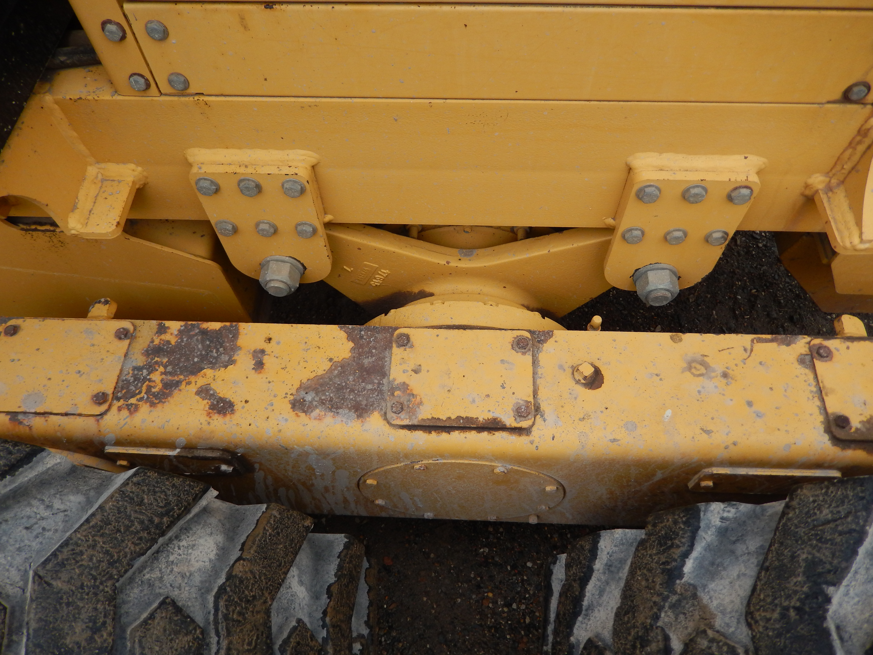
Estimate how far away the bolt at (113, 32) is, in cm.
76.9
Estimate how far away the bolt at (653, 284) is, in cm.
105.1
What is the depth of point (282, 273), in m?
1.058
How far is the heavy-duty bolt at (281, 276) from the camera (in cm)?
108.0
